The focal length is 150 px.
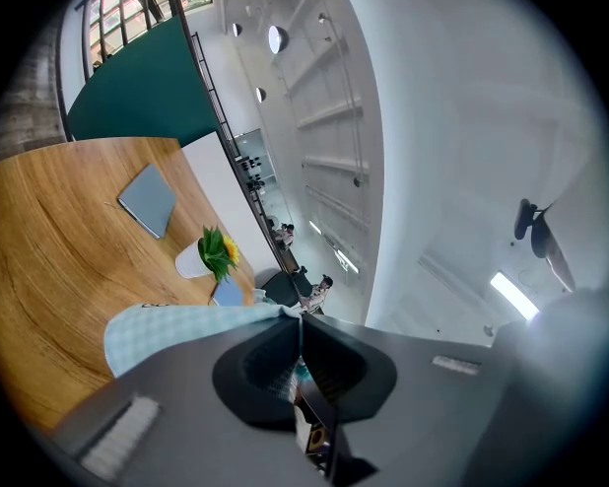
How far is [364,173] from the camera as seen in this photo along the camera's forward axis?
3.010 metres

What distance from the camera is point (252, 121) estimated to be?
13.570 ft

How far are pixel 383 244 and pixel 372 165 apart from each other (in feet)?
3.277

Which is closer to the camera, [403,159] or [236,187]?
[236,187]

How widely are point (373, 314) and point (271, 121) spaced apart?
6.598m

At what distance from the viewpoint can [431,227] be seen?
2.051 metres

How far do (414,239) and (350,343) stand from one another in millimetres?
2631

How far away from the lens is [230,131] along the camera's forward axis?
4039 millimetres

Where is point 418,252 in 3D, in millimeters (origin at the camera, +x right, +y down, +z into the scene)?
(2076, 178, 2343)

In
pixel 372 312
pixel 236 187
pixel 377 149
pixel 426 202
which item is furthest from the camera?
pixel 372 312

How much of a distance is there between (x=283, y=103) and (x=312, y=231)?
476.9 centimetres

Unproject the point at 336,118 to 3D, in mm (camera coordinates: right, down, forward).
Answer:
(812, -3095, 2999)

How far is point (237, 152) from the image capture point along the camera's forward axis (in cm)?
459.2

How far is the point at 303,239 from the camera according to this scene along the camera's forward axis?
5.473m

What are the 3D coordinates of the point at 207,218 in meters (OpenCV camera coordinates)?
(-0.488, -0.126, 0.661)

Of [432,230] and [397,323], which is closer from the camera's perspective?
[432,230]

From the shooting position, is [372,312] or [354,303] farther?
[354,303]

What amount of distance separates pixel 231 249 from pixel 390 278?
9.060 feet

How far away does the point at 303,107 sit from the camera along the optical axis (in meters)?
3.754

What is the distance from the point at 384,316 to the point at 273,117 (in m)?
7.240

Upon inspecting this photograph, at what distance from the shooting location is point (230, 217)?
33.78 inches

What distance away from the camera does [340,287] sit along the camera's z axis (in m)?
4.993

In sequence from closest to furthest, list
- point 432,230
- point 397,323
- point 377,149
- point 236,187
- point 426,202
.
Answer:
1. point 236,187
2. point 377,149
3. point 426,202
4. point 432,230
5. point 397,323
